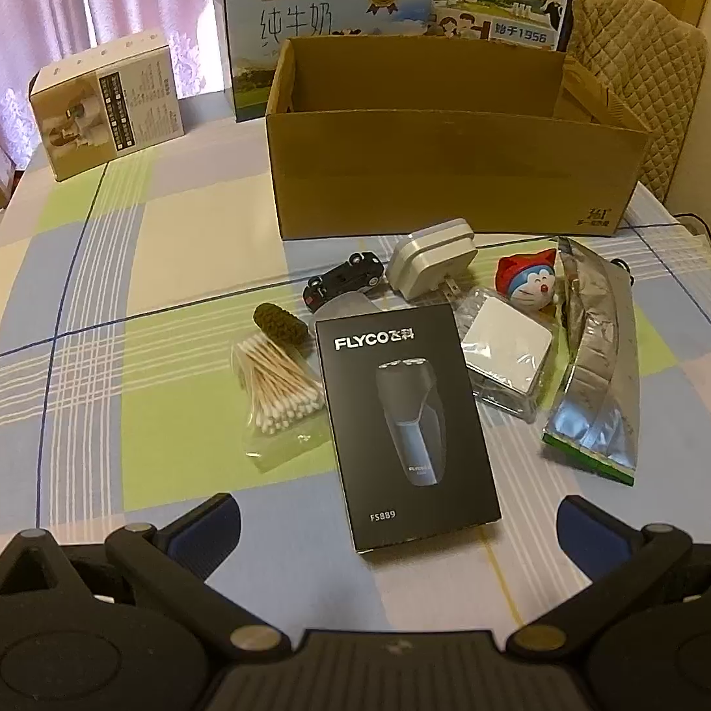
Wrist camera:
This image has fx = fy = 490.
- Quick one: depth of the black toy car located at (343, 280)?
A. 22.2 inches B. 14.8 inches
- B.
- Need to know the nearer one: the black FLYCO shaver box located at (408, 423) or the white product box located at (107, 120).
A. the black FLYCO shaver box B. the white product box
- A.
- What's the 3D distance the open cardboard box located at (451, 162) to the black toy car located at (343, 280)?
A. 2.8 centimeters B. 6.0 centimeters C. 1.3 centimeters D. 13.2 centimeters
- D.
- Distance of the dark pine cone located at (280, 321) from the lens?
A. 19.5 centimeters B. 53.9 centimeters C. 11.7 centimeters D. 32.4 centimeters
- D.
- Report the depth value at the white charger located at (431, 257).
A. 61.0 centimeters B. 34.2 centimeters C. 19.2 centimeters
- B.
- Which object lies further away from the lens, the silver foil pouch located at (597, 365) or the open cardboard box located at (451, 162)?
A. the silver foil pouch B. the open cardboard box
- B.
